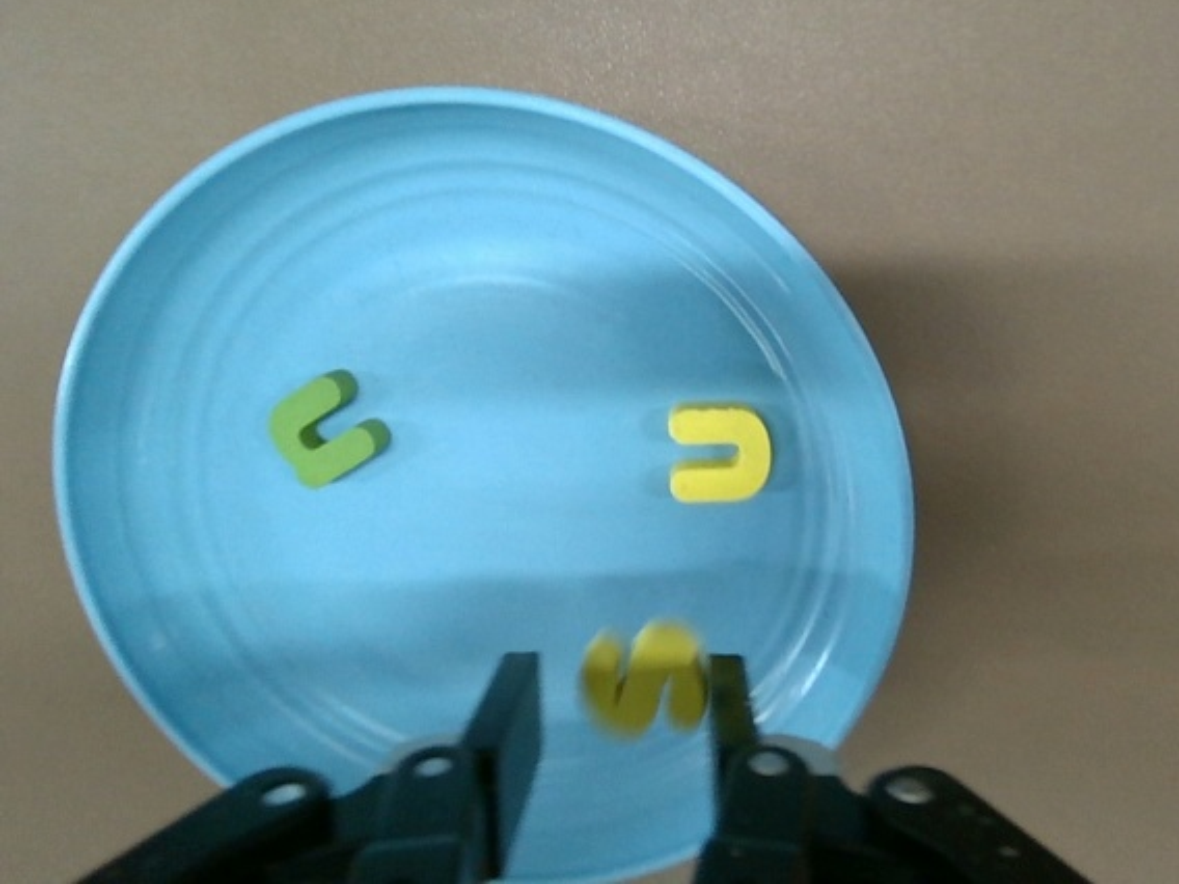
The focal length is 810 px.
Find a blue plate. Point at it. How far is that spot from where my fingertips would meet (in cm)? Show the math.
Where the fingertips would meet: pixel (620, 699), depth ≈ 16.4 cm
Blue plate: pixel (522, 262), depth ≈ 18.6 cm
Ahead = object depth - fingertip depth = 18.6 - 16.4 = 2.2 cm
Right of the fingertips ≈ -2.4 cm
Down from the fingertips ≈ -9.3 cm
Total distance = √(ahead² + right² + down²) = √(2.2² + (-2.4)² + (-9.3)²) = 9.9 cm
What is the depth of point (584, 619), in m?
0.21
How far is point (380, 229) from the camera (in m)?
0.18
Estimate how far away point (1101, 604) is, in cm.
20.6
